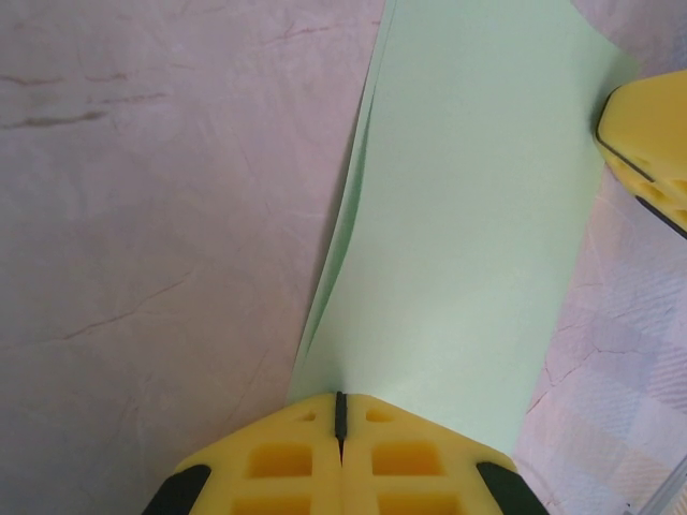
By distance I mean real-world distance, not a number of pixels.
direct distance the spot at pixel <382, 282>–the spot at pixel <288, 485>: 4.5 cm
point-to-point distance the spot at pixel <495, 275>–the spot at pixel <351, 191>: 5.9 cm
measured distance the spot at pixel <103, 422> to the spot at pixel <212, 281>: 2.7 cm
